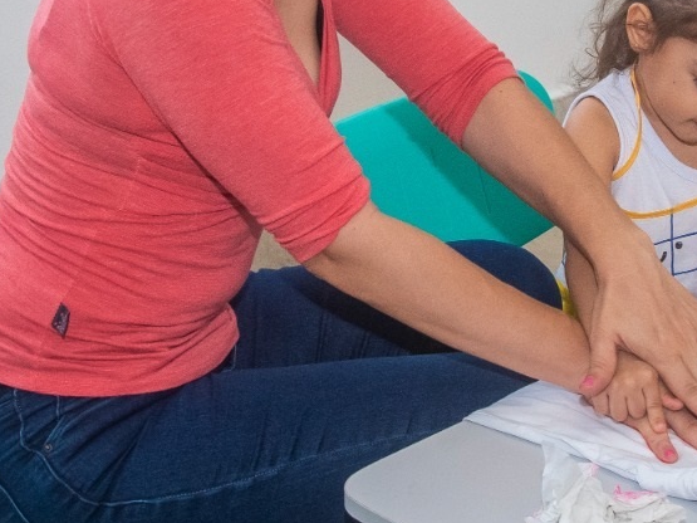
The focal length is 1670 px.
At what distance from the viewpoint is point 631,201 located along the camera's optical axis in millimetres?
1889

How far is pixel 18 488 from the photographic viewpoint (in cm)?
149

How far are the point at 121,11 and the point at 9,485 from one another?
438 mm

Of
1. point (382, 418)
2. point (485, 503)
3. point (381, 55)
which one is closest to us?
point (485, 503)

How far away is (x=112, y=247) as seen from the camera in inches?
60.1

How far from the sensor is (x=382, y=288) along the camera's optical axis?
57.4 inches

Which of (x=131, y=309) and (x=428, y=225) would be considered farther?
(x=428, y=225)

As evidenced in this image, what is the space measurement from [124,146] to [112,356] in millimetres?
201

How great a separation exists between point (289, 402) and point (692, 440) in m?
0.38

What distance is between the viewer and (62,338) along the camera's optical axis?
154 cm

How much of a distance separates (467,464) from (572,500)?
0.15 m

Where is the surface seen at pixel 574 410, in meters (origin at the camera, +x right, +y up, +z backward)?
(0.19, -0.12, -1.41)

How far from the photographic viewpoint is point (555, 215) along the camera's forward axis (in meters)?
1.67

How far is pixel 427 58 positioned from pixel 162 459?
0.53 meters

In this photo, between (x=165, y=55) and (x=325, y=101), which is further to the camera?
(x=325, y=101)

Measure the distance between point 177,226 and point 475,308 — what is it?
29 centimetres

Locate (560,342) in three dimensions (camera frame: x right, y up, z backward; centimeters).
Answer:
(18, -7, -144)

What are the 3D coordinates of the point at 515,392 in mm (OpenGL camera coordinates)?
(145, -113, -1452)

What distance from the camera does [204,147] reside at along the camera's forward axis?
1390 millimetres

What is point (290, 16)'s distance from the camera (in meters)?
1.66

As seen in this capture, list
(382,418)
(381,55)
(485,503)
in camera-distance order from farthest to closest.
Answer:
(381,55), (382,418), (485,503)

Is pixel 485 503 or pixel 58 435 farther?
pixel 58 435

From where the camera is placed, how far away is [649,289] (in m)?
1.51
